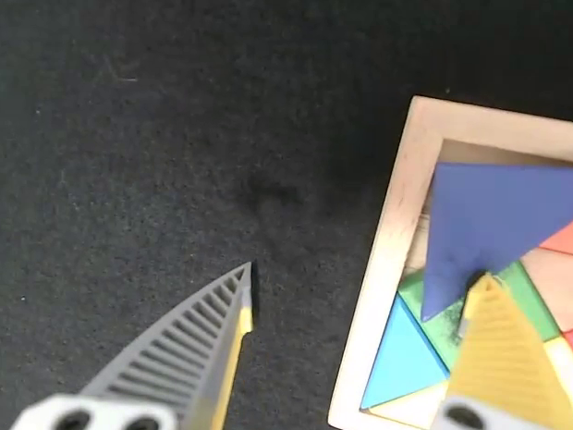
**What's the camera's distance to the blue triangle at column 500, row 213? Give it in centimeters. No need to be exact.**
around 11 cm

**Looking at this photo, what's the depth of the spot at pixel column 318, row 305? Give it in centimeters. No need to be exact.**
around 14 cm

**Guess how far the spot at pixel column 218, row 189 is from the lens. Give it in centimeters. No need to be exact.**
around 13 cm

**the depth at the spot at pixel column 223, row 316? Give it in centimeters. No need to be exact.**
around 11 cm

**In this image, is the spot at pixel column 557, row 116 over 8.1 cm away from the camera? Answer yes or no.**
yes

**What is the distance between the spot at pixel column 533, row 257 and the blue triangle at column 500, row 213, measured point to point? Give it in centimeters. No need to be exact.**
around 2 cm

